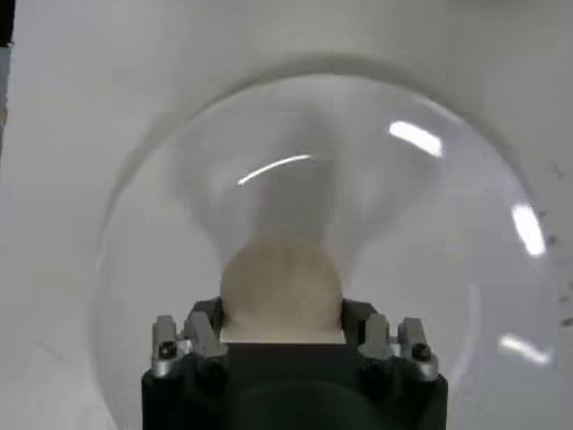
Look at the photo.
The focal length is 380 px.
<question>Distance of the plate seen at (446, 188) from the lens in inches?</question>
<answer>12.3</answer>
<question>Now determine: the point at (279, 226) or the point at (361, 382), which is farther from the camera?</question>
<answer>point at (279, 226)</answer>
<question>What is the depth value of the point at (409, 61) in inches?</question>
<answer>12.0</answer>
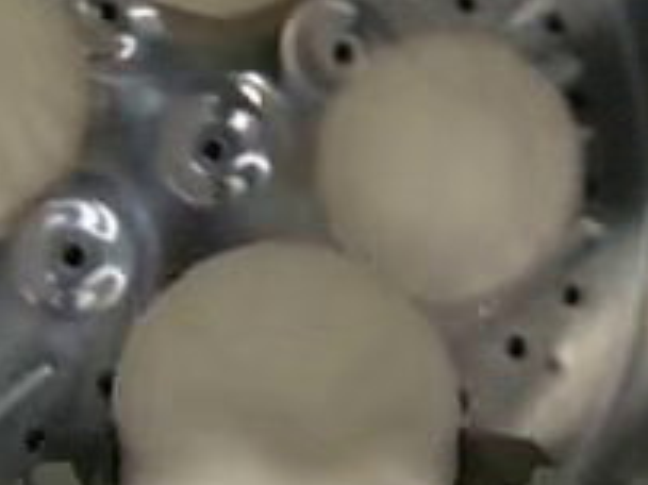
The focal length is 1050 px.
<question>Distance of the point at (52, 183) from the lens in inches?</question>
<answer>10.7</answer>
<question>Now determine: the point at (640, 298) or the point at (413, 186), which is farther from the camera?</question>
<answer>point at (640, 298)</answer>
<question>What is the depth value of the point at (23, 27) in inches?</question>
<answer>10.0</answer>
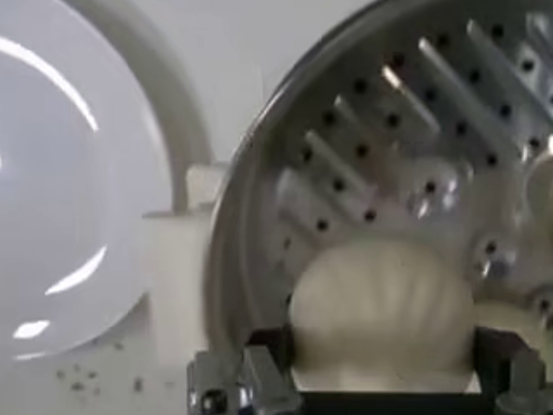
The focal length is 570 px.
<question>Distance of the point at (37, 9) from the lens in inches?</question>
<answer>16.5</answer>
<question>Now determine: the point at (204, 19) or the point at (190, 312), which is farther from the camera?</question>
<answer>point at (204, 19)</answer>
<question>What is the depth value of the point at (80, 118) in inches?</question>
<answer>17.5</answer>
